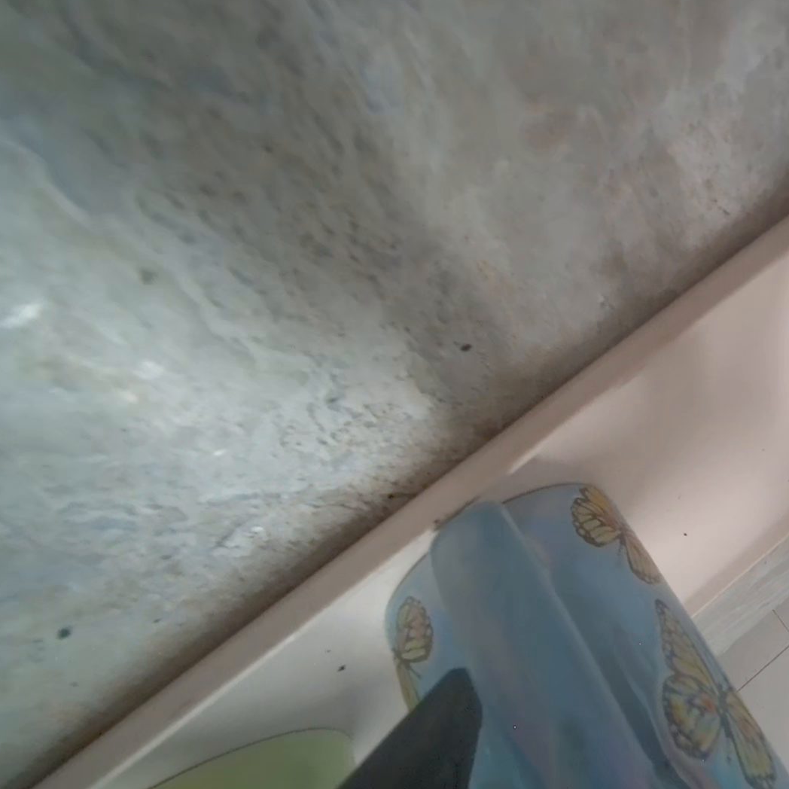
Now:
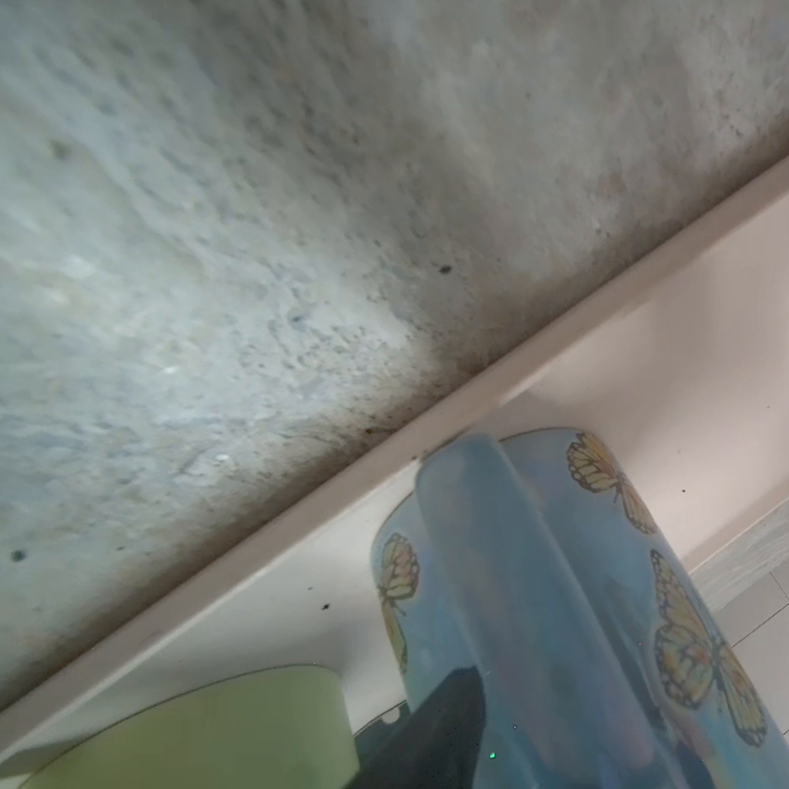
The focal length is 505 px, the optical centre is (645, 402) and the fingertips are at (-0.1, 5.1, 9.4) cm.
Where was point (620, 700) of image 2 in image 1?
[629, 755]
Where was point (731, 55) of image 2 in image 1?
[717, 150]
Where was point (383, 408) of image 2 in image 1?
[405, 474]
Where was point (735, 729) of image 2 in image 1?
[745, 777]
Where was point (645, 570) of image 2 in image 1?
[650, 619]
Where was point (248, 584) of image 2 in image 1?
[277, 650]
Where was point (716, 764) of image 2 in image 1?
out of view
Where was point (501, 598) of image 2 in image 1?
[510, 656]
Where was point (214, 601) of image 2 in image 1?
[245, 669]
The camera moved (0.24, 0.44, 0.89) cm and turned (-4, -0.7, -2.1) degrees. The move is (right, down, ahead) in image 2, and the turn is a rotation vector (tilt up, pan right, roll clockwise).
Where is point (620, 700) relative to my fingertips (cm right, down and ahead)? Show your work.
Match in image 1: (629, 755)
Lens distortion: small
Corrected for the turn = (629, 755) rotated by (4, 0.7, 2.1) degrees = (624, 704)
Parallax in x = 624 - 620 = 4 px, too small to triangulate
Depth ~ 9.5 cm
Right of the camera ~ -0.4 cm
Down from the camera ~ 5.2 cm
Offset = (right, down, depth) - fingertips = (-0.4, 5.2, 9.5) - (-0.1, 5.1, 9.4) = (-0.3, 0.1, 0.1) cm
Between the fingers? yes
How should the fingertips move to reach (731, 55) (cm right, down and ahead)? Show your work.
Match in image 1: (717, 150)
Lens distortion: small
Corrected for the turn = (717, 150) rotated by (4, 0.7, 2.1) degrees = (736, 107)
Parallax in y = 107 - 55 = 52 px
Pixels from centre = 107 - 402 = -295 px
Depth = (focal length * move down - pixels from centre * move ahead) / parallax = (505 * 0.44 - (-295) * 0.89) / 52 = (222.2 - (-262.55)) / 52 = 484.75 / 52 = 9.3 cm
Right of the camera ~ 1.6 cm
Down from the camera ~ -6.0 cm
Offset = (right, down, depth) - fingertips = (1.6, -6.0, 9.3) - (-0.1, 5.1, 9.4) = (1.7, -11.1, -0.1) cm
Between the fingers? no
